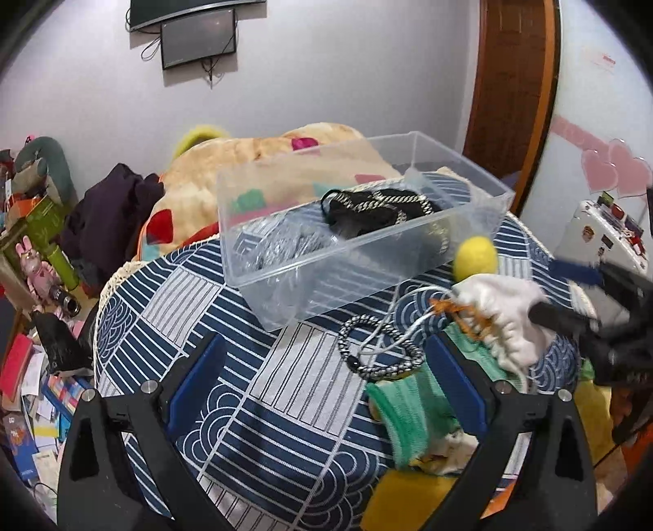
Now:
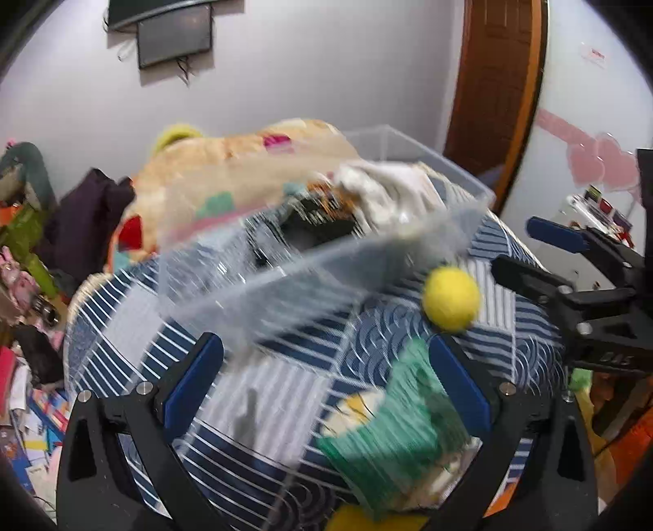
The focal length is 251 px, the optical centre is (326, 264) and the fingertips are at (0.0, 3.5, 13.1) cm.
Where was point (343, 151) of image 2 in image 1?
[368, 155]
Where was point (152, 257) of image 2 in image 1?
[193, 244]
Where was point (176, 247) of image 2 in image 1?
[230, 230]
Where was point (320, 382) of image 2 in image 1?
[367, 355]
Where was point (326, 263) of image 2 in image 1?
[370, 247]
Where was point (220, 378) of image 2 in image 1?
[273, 353]
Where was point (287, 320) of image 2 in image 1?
[334, 300]
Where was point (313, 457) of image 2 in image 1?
[360, 425]
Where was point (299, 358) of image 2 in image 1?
[347, 334]
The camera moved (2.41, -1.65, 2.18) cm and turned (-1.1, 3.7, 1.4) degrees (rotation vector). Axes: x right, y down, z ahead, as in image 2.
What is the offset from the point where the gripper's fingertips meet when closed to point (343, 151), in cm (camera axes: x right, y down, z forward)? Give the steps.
In image 1: (368, 155)
Lens distortion: too large to triangulate
Depth ~ 26.5 cm
Right of the camera ~ 1.9 cm
Down from the camera ~ -12.8 cm
From the fingertips = (right, down, depth) - fingertips = (1.9, -12.8, 26.5) - (0.0, 3.5, 13.1) = (1.9, -16.3, 13.4) cm
Would the fingertips close on that exact spot? no
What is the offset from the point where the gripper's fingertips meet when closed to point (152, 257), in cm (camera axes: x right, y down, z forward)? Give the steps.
In image 1: (193, 244)
Lens distortion: too large to triangulate
Depth ~ 24.3 cm
Right of the camera ~ -20.4 cm
Down from the camera ~ -0.8 cm
From the fingertips = (right, down, depth) - fingertips = (-20.4, -0.8, 24.3) - (0.0, 3.5, 13.1) = (-20.4, -4.3, 11.2) cm
Would the fingertips close on that exact spot? no
